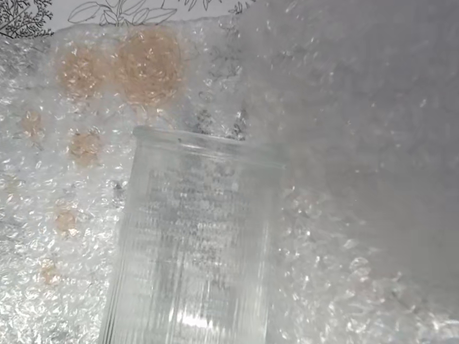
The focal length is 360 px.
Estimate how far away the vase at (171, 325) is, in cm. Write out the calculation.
True span ≈ 9.6 cm
Edges: (103, 319), (265, 335)
Span in the image = √((265 - 103)² + (335 - 319)²) = 163 px
Distance from the camera = focal length × true span / span in the image = 360 × 9.6 / 163 = 21.2 cm
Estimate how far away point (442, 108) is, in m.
0.16
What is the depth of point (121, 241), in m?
0.21
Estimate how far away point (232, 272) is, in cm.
19.5
